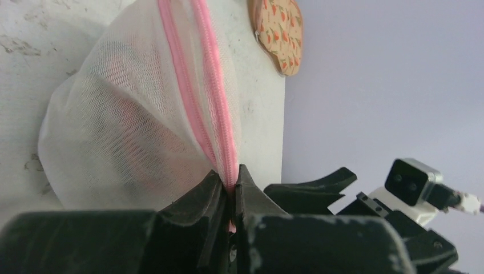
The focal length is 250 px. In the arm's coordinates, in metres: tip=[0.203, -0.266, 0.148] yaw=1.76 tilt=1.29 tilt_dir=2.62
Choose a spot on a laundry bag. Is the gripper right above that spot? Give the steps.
Laundry bag: pixel (140, 129)
Where the gripper would land: (85, 154)
Gap right in the image ≈ -0.023 m, ignoring height (the point only appears right of the landing spot because of the viewpoint)
Gap up in the image ≈ 0.023 m
Image right, in the arm's axes = (cos(yaw), sin(yaw)) = (cos(1.76), sin(1.76)) = (-0.188, 0.982)
Image up, in the arm's axes = (-sin(yaw), cos(yaw)) = (-0.982, -0.188)
Move = gap right × image right + gap up × image up = -0.023 × (-0.188, 0.982) + 0.023 × (-0.982, -0.188) = (-0.018, -0.027) m
Goal = tip + move = (0.203, -0.266) + (-0.018, -0.027) = (0.185, -0.293) m
Length of the move = √((-0.018)² + (-0.027)²) = 0.032 m
Lined up (within 0.02 m)? 0.032 ≥ 0.02, so no
